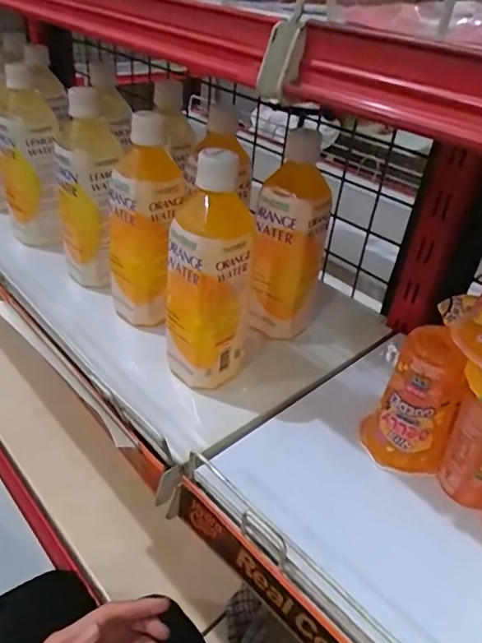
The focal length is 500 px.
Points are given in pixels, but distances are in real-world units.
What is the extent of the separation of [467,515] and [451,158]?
30.2cm

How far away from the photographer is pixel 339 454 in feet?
1.378

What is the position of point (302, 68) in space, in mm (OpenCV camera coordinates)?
(31, -126, 250)

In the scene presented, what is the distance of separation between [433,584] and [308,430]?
0.479 feet

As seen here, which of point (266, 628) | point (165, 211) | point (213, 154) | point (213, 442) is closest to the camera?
point (213, 154)

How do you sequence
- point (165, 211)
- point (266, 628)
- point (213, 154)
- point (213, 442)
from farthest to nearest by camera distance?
point (266, 628)
point (165, 211)
point (213, 442)
point (213, 154)

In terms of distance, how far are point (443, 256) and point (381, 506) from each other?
0.264m

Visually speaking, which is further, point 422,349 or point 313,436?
point 313,436

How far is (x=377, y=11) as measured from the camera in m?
0.223

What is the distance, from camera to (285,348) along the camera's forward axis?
514 mm

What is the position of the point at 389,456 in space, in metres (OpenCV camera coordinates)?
(0.120, 0.109, 0.404)

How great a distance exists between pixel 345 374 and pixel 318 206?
0.166m

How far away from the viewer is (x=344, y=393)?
0.473 metres

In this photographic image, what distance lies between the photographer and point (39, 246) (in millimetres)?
650

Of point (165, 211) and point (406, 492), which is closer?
point (406, 492)

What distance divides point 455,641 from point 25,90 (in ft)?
2.083

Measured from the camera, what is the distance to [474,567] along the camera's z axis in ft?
1.111

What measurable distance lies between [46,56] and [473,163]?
56.2 centimetres

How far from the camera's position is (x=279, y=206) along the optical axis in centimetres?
44.7

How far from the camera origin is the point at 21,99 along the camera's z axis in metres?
0.575

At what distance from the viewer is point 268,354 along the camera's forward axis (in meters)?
0.507

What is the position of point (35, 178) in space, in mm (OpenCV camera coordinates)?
(-244, -170, 595)
